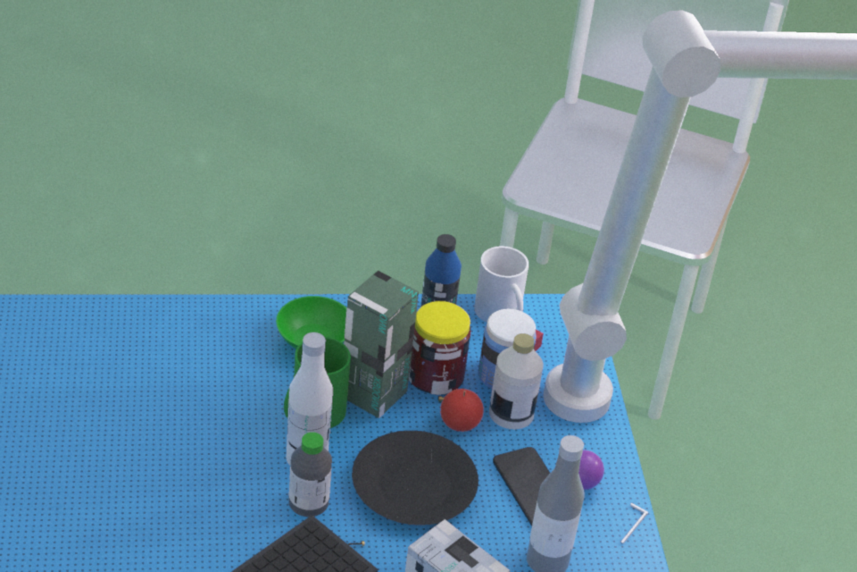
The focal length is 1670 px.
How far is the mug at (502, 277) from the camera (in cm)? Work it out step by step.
Actual span: about 10.5 cm
Edges: (498, 310), (506, 247)
Apparent span = sqrt((506 - 498)^2 + (310 - 247)^2) = 64 px
Depth = focal length * actual span / apparent span = 1670 * 10.5 / 64 = 274.0 cm
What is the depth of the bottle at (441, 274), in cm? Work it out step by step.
Actual span: about 10.9 cm
Edges: (439, 301), (446, 234)
Apparent span = sqrt((446 - 439)^2 + (301 - 234)^2) = 67 px
Depth = focal length * actual span / apparent span = 1670 * 10.9 / 67 = 271.7 cm
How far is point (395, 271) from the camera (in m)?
3.882
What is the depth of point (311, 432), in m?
2.285
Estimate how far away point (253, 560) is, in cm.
224.6
